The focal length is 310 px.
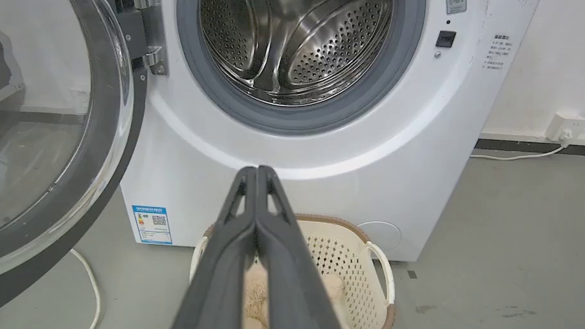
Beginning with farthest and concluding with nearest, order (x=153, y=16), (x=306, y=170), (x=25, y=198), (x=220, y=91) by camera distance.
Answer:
(x=306, y=170)
(x=220, y=91)
(x=153, y=16)
(x=25, y=198)

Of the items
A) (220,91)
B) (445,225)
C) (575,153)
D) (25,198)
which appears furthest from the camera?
(575,153)

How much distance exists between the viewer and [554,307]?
2.197 feet

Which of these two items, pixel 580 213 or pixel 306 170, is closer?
pixel 306 170

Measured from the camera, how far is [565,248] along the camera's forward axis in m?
0.81

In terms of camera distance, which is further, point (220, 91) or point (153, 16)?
point (220, 91)

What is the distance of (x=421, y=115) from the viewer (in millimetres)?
506

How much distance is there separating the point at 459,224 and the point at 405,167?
1.386ft

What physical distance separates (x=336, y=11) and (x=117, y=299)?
0.80 meters

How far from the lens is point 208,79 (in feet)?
1.54

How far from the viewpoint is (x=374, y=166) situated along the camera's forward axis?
54.3 cm

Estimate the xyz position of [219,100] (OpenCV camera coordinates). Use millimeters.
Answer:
(-117, -102, 491)

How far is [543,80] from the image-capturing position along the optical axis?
103.5cm

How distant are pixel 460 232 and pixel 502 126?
0.52m

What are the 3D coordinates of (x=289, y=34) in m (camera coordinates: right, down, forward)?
(-0.007, -0.330, 0.789)

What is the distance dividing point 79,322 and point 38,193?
0.35m

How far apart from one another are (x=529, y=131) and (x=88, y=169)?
1340mm

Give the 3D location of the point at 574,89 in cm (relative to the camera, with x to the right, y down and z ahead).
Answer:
(92.2, -24.5, 105.3)

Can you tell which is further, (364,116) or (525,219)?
(525,219)

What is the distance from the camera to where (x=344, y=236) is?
1.984 ft

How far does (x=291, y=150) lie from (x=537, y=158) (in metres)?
1.07

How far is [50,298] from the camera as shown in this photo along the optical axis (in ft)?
1.84

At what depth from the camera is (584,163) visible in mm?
1155
